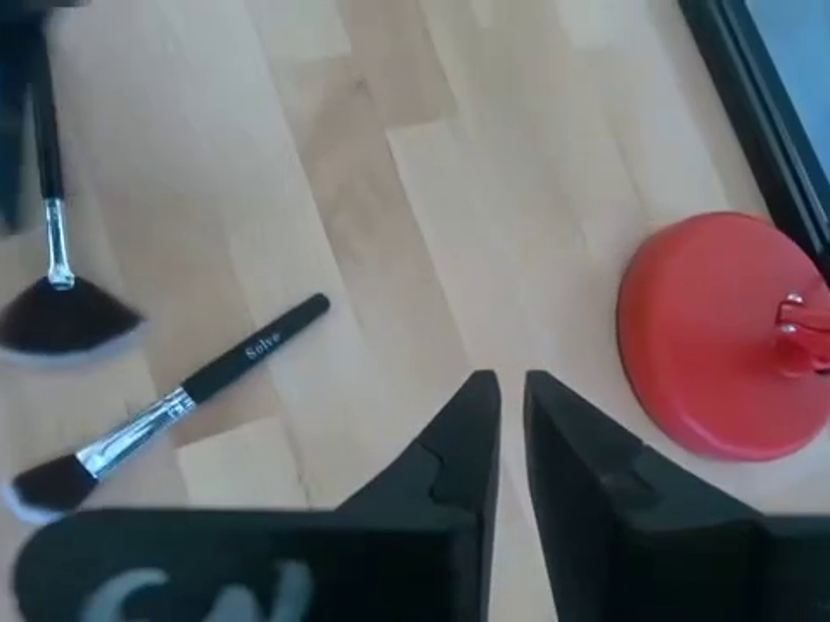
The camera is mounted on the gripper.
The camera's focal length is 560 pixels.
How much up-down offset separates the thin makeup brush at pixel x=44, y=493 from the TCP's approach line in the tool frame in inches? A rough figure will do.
Down by 3 in.
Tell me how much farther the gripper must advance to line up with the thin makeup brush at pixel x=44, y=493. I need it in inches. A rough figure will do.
Approx. 3 in.
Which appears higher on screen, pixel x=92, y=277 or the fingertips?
Pixel x=92, y=277.
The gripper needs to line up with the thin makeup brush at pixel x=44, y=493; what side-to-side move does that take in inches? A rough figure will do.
Left by 7 in.
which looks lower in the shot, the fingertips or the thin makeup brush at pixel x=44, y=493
The thin makeup brush at pixel x=44, y=493.
